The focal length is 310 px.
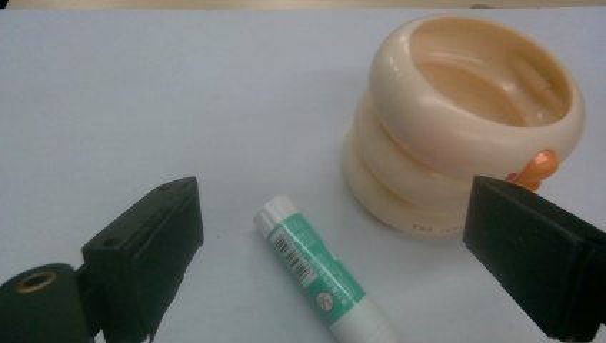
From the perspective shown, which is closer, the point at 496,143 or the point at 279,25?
the point at 496,143

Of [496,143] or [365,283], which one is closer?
[496,143]

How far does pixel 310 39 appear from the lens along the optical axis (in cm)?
30.1

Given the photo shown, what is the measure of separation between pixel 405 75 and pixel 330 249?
0.110 meters

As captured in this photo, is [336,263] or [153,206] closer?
[153,206]

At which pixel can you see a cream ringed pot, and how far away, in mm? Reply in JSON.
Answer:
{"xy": [459, 120], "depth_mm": 129}

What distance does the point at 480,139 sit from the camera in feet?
0.416

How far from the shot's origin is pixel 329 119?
0.248 meters

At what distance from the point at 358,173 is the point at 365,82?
12.0 cm

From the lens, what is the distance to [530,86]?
167 mm

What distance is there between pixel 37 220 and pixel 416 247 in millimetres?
233

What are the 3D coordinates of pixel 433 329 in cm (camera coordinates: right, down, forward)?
(7.4, 8.9, 17.5)

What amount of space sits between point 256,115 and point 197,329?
0.152 meters

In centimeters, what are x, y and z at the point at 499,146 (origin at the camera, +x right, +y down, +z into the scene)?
(8.0, -1.0, 12.6)

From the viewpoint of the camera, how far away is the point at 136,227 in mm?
66

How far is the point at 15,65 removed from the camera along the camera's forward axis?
24.5 centimetres

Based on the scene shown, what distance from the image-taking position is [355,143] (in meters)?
0.193

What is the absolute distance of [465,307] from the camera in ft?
0.600
